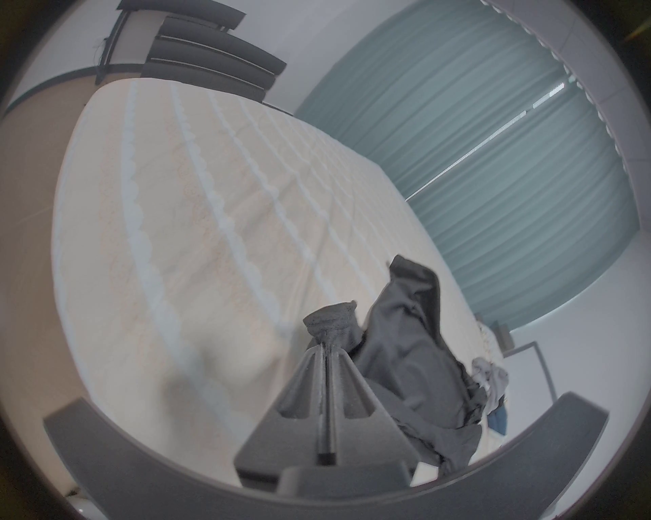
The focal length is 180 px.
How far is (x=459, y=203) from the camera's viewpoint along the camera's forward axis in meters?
1.194

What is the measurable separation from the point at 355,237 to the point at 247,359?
24.5cm

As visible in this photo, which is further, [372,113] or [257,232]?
[372,113]

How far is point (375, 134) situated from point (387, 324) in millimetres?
1732

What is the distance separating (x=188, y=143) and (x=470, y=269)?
186.5cm

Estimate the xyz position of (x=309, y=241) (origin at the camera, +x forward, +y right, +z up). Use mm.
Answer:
(214, -19, 21)

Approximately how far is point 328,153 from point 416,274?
1.348 ft

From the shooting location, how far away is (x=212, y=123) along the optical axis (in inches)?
7.65

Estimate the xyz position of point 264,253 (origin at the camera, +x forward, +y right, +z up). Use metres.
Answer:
(0.162, -0.057, 0.006)

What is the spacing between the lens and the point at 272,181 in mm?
223

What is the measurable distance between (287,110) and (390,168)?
1.408 metres

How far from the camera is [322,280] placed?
0.197 meters

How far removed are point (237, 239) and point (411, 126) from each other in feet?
5.694

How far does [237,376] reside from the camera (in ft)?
0.317

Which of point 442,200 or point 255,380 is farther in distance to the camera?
point 442,200

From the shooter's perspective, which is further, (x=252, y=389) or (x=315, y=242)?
(x=315, y=242)

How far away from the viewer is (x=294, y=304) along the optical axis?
0.157m

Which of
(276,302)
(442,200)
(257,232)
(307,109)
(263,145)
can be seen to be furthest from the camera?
(307,109)

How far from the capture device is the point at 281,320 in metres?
0.141

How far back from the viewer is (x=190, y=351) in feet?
0.281

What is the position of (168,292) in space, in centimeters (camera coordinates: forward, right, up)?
(9.2, -10.4, -2.2)

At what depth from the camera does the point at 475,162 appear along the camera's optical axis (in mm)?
1009

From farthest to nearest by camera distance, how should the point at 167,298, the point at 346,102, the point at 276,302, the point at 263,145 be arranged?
the point at 346,102 → the point at 263,145 → the point at 276,302 → the point at 167,298
